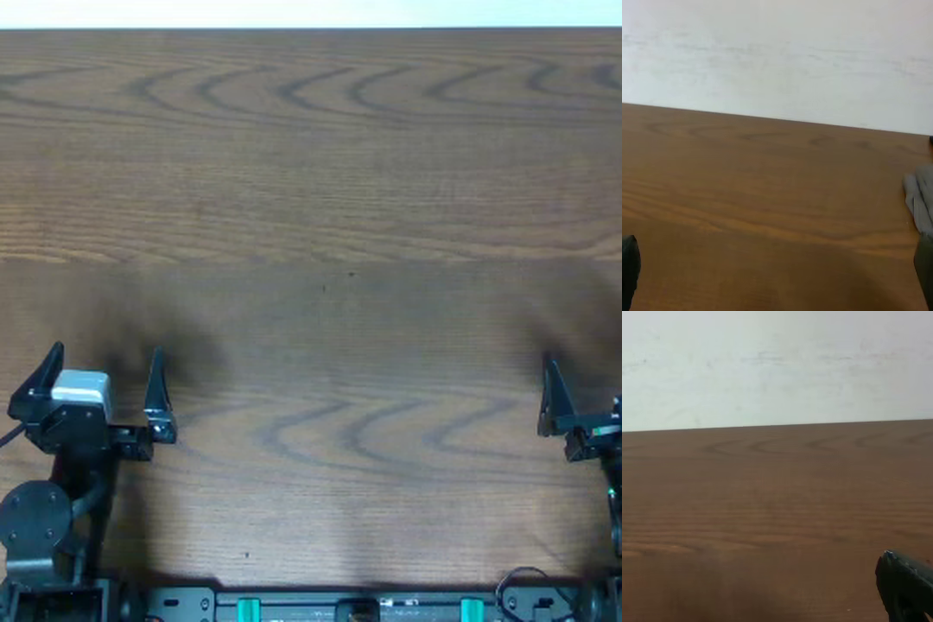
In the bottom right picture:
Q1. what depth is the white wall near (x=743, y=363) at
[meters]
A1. Its depth is about 0.523 m.

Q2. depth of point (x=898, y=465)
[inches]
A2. 19.4 in from the camera.

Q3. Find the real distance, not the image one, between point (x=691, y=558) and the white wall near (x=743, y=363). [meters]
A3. About 0.373 m.

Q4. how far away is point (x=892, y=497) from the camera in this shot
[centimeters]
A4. Estimated at 41.3 cm.

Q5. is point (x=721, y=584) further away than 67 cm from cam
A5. no

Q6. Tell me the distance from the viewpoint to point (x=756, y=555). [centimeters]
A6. Roughly 30.8 cm from the viewpoint.

